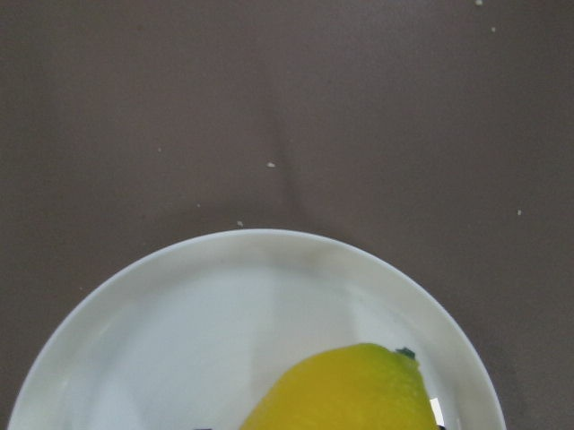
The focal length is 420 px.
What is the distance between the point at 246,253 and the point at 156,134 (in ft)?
0.23

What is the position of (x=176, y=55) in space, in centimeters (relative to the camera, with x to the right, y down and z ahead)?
(-5.2, -7.6, 19.5)

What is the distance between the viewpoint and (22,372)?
0.18 m

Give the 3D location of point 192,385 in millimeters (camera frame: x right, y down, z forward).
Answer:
(-41, 74, 181)

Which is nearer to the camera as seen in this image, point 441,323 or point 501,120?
point 441,323

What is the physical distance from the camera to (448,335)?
0.18m

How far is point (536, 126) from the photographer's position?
20.1cm

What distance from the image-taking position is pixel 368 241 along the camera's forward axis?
0.636 feet

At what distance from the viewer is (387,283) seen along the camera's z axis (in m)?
0.18

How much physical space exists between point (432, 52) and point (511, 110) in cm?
4.7

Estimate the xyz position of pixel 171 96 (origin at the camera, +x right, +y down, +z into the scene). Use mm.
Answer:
(-54, -56, 194)

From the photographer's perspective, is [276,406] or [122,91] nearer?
[276,406]

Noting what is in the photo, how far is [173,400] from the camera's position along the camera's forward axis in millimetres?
181

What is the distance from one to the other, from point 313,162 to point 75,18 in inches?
5.14

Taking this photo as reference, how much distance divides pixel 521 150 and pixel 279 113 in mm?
118

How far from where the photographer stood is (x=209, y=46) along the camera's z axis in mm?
196

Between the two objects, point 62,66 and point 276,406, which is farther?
point 62,66

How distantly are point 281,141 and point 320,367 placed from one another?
0.334 ft

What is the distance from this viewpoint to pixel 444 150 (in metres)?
0.20

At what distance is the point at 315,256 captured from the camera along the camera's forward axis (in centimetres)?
18.1
